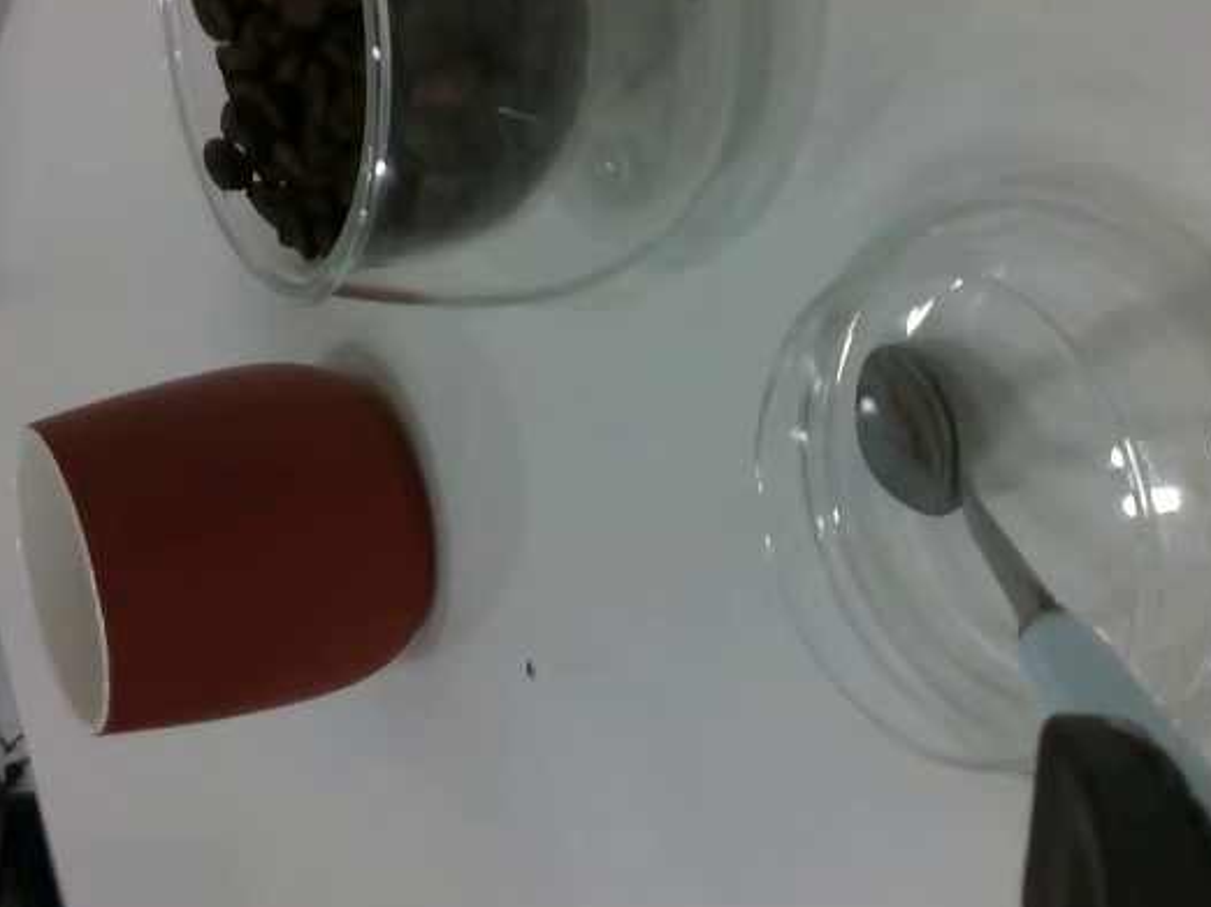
Q1. If the robot picked up the red cup at pixel (226,543), would it need to carry it left or right to reach the spoon at pixel (922,423)?
A1. Right.

Q2. Is the red cup at pixel (226,543) too wide for the fingers, given they open to 20 cm?
A2. No.

Q3. To get the red cup at pixel (226,543) over to the spoon at pixel (922,423), would it have to move closer to the camera or farther from the camera?
A3. Closer.

